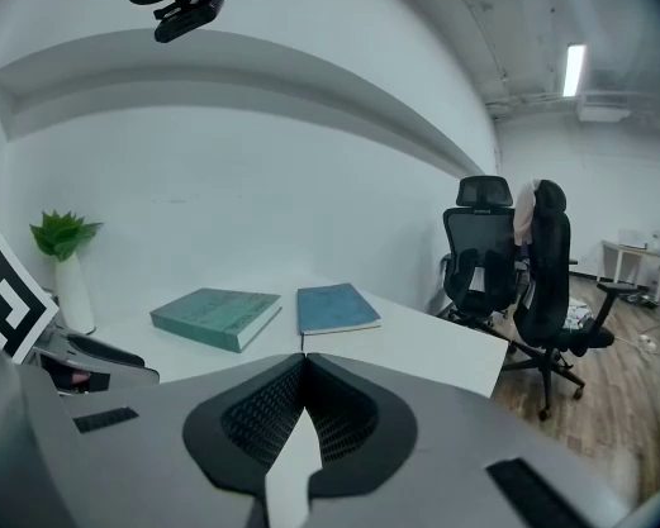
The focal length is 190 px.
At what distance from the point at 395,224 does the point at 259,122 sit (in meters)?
0.807

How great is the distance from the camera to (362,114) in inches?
29.44

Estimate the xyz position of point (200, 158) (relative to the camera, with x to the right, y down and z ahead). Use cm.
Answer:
(-35.2, -29.1, 41.9)

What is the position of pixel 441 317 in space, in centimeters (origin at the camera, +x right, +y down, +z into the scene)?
(103.6, 49.4, 164.8)

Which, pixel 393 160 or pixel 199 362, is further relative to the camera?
pixel 393 160

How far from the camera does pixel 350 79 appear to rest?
1.725 ft

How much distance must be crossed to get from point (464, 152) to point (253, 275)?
176.2 cm

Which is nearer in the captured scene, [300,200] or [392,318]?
[392,318]

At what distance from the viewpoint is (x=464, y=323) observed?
1.434 meters

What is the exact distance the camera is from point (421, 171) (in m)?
1.118

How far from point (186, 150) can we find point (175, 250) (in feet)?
0.917

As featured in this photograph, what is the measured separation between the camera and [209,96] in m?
0.385

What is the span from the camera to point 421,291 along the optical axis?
1333 millimetres

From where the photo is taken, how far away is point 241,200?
515 millimetres

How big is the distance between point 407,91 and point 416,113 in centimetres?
11.4

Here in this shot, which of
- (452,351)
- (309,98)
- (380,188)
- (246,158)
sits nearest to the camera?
(452,351)

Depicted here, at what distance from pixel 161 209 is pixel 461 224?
147.1cm

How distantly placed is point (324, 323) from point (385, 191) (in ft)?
2.585

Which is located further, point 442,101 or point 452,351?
point 442,101

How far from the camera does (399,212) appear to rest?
1.015m

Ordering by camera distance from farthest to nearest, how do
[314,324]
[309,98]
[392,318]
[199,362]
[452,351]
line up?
[309,98]
[392,318]
[314,324]
[452,351]
[199,362]

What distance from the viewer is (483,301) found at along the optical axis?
43.02 inches

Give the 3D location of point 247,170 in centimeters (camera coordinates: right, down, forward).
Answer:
(-24.4, -28.3, 50.8)
